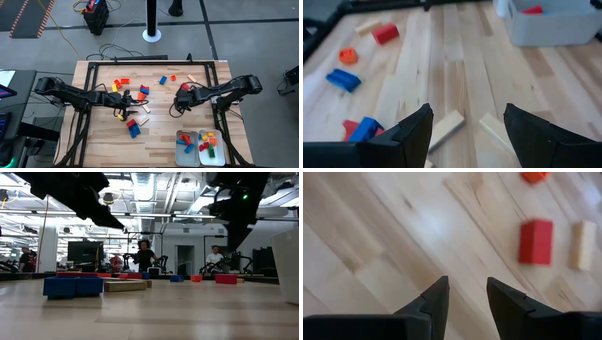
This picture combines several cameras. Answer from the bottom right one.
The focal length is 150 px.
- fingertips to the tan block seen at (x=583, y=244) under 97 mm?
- no
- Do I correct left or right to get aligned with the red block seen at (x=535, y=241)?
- right
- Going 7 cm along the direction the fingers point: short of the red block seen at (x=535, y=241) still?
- yes
